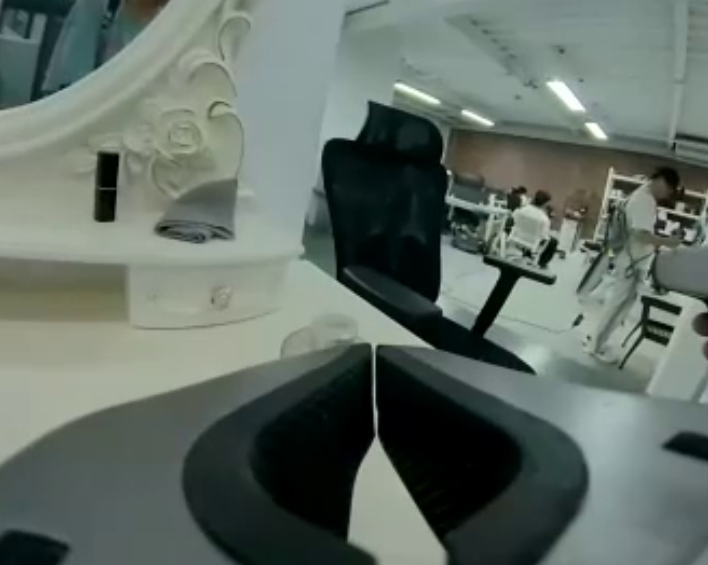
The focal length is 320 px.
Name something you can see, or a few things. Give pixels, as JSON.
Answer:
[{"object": "container", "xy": [316, 339]}]

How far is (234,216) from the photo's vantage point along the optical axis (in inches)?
14.67

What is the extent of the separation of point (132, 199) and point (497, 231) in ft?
16.308

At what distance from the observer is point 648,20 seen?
1.422m

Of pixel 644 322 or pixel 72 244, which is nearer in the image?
pixel 72 244

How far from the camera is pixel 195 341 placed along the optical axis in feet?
1.036

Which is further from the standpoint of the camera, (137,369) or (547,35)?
(547,35)

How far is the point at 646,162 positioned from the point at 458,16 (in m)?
4.267

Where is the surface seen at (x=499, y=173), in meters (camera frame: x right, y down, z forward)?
(2.439, -1.726, 4.891)

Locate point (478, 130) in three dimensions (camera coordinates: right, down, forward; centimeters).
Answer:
(210.6, -248.2, 481.1)

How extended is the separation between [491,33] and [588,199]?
3351 mm

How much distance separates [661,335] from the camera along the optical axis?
213.5 cm

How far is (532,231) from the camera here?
395.7 centimetres

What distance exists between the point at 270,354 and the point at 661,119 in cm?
584.2

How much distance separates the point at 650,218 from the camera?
6.025 ft

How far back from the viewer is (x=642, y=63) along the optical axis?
6.806 ft

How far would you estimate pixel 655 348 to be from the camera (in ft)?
8.571

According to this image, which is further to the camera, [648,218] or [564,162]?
[564,162]
